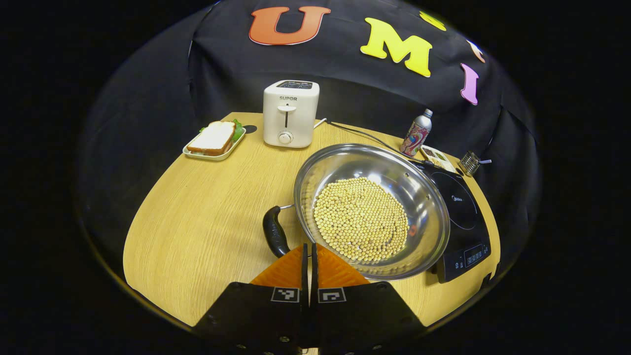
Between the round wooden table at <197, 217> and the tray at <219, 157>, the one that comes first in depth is the round wooden table.
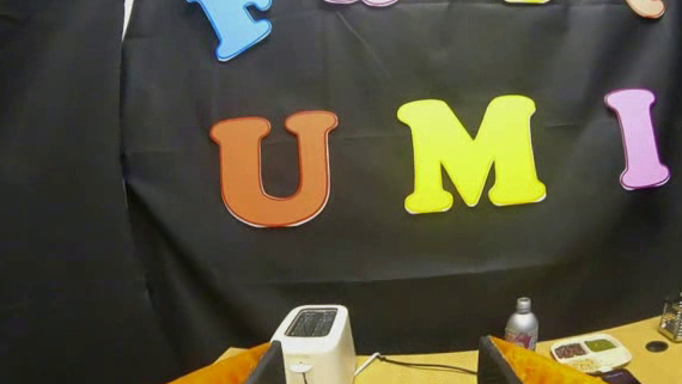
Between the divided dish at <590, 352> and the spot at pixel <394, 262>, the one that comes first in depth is the divided dish at <590, 352>.
